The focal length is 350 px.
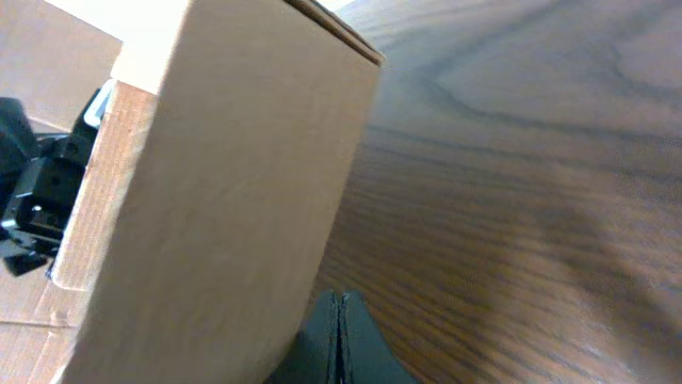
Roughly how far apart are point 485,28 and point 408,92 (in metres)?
0.055

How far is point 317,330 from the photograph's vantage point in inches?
2.72

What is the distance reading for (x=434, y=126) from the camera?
19.6 centimetres

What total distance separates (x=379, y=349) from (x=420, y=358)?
11.2 cm

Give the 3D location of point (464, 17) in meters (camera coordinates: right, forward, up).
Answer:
(0.076, 0.205, 0.103)

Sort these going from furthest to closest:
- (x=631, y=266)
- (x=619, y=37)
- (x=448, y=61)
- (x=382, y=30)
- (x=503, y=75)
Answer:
(x=382, y=30) > (x=448, y=61) > (x=503, y=75) > (x=619, y=37) > (x=631, y=266)

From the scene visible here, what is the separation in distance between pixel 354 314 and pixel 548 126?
12.5 cm

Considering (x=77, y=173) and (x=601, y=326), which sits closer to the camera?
(x=601, y=326)

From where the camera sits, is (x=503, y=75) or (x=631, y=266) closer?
(x=631, y=266)

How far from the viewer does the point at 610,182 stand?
12.5 cm

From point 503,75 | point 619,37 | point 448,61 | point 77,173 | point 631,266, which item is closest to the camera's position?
point 631,266

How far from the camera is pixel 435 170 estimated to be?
0.186 m

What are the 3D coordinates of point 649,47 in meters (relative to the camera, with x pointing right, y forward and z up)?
(0.117, 0.129, 0.054)

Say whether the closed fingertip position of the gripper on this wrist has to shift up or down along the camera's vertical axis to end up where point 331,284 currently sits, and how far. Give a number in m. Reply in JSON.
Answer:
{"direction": "down", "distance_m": 0.024}

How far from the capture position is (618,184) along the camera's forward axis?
0.123 metres

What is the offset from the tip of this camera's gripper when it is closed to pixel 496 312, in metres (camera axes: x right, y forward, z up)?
(0.065, 0.046, -0.015)

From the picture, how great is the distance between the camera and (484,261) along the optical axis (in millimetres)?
151

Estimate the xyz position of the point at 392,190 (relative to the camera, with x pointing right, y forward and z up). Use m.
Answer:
(0.032, 0.204, 0.000)

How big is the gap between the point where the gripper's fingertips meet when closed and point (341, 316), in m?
0.019

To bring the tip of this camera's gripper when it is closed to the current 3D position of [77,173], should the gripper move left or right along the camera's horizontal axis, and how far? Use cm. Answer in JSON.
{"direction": "left", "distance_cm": 17.8}

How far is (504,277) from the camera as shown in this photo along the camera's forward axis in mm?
142

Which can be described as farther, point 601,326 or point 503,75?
point 503,75

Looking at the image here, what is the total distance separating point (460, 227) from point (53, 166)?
0.255m

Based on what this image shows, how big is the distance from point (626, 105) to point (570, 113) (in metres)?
0.018

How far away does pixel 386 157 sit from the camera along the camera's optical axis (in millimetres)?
217

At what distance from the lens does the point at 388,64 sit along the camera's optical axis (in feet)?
0.805

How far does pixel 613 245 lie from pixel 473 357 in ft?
0.221
